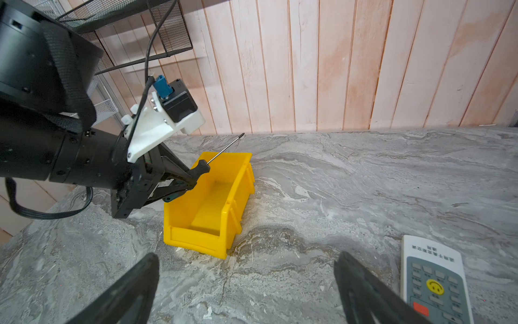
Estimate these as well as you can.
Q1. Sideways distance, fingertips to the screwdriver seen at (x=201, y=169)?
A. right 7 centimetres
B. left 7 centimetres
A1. B.

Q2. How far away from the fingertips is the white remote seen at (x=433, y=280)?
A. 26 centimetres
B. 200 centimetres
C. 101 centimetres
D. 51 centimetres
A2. A.

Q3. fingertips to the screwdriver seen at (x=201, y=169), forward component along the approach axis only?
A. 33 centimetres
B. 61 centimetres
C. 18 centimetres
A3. C.

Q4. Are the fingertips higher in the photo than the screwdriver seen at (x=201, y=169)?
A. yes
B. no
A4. B.

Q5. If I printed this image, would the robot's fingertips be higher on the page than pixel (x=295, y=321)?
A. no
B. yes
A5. B.

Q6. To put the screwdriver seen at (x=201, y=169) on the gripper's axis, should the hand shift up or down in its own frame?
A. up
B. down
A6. B.

